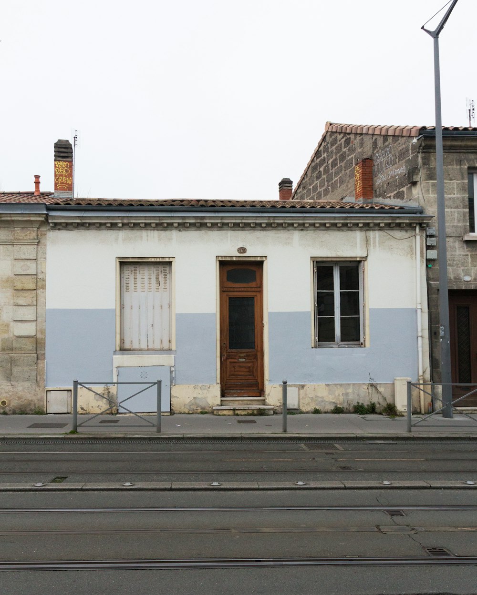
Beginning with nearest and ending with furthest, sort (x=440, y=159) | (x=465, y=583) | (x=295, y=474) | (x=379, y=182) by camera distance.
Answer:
(x=465, y=583), (x=295, y=474), (x=440, y=159), (x=379, y=182)

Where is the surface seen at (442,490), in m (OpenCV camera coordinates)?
(2.62, 2.48, 7.03)

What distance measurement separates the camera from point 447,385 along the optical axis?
1181cm

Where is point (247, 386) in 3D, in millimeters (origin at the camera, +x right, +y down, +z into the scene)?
(207, 2085, 12898)

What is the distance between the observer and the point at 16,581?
172 inches

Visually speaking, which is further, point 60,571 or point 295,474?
point 295,474

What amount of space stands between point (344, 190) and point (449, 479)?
12567 millimetres

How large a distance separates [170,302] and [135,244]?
156cm

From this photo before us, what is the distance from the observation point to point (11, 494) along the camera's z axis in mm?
6754

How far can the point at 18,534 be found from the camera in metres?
5.34

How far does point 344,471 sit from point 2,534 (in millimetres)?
4563

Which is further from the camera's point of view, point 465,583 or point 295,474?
point 295,474

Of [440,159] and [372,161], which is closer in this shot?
[440,159]

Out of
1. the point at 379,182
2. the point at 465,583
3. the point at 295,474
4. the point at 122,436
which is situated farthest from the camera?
the point at 379,182

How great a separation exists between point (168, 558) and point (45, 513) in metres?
1.93

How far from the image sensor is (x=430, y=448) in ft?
31.6

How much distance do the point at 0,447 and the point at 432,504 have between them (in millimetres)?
7029

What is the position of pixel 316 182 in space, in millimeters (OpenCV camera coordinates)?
(2975, -4411, 21062)

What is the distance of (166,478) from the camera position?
746 cm

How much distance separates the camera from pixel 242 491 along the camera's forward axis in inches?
274

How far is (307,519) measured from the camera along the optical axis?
585cm

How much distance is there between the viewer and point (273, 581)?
4.37 m

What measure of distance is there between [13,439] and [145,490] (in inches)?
164
